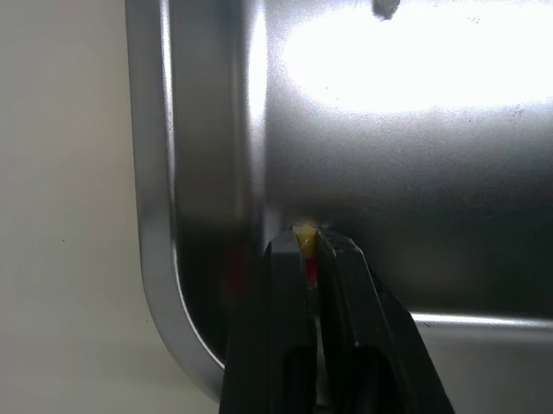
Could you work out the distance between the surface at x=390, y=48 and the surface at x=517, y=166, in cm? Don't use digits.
Five centimetres.
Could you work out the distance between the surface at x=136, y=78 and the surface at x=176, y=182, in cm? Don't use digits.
Three centimetres.
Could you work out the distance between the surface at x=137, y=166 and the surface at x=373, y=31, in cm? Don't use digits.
Eight centimetres.
